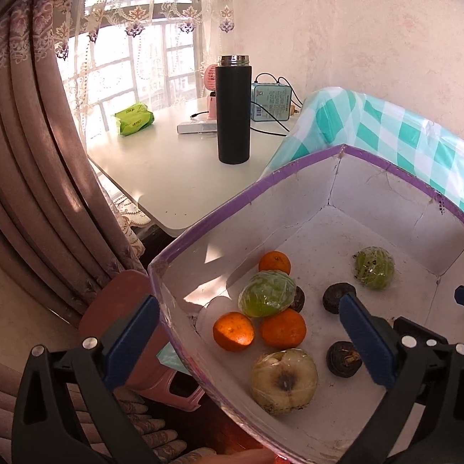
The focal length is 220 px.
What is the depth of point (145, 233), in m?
1.028
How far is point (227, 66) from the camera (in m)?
0.288
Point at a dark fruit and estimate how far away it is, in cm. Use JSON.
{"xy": [343, 358], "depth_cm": 18.0}
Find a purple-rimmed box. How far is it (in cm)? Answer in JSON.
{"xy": [341, 200], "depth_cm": 34.3}
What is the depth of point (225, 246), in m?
0.218
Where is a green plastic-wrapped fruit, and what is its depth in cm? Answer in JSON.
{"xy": [269, 292], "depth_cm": 20.3}
